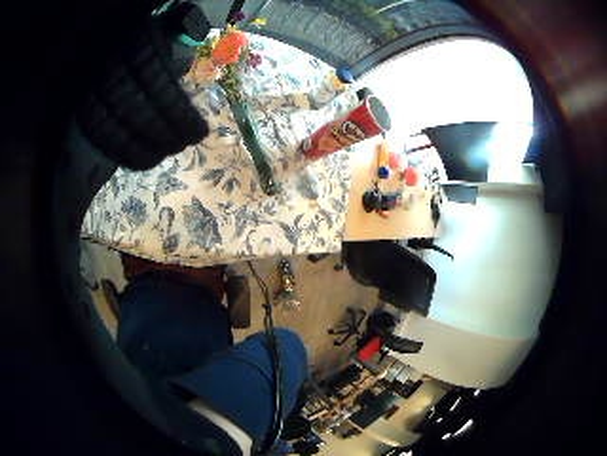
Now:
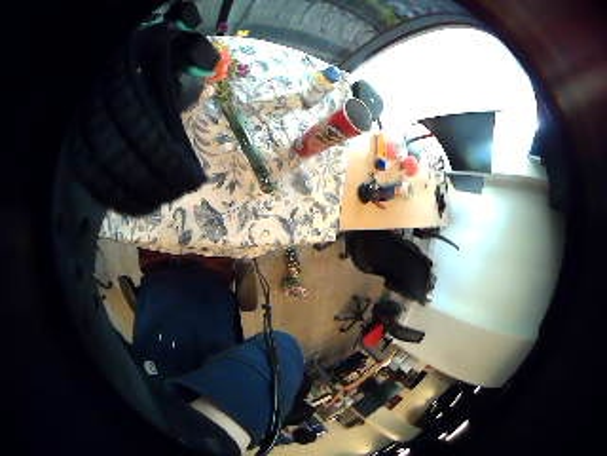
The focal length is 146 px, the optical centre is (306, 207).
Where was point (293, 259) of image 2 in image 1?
[287, 270]
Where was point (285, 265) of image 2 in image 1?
[279, 277]
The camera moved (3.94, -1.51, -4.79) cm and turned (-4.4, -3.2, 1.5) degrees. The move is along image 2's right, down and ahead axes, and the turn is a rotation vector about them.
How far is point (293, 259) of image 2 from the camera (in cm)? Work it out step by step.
In image 1: (287, 270)
Lens distortion: small
With the camera's turn undone = (287, 270) rotated by (4.4, 3.2, -1.5) degrees = (297, 257)
Parallax in x = 297 - 293 = 4 px, too small to triangulate
Depth by eye ≈ 147.4 cm
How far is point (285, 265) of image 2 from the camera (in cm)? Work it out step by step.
In image 1: (279, 277)
Lens distortion: small
With the camera's turn undone = (279, 277) rotated by (4.4, 3.2, -1.5) degrees = (290, 264)
Parallax in x = 290 - 285 = 5 px, too small to triangulate
Depth by eye ≈ 152.8 cm
